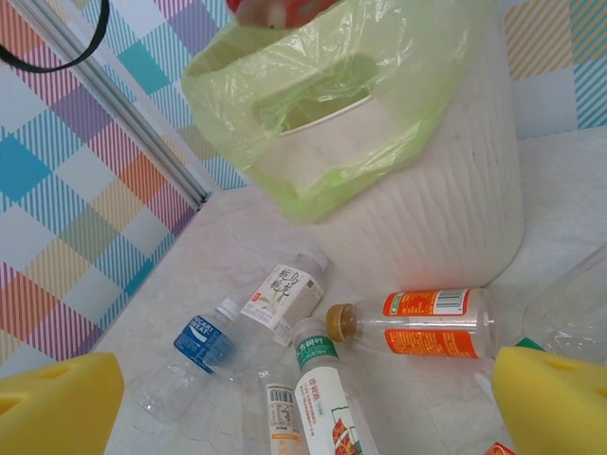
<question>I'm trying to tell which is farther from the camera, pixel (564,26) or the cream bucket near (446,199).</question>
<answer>pixel (564,26)</answer>
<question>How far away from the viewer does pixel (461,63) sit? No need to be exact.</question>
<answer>226 mm</answer>
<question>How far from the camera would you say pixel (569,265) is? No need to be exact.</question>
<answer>347 mm</answer>
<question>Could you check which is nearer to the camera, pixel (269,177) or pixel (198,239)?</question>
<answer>pixel (269,177)</answer>
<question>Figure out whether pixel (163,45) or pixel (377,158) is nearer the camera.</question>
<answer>pixel (377,158)</answer>
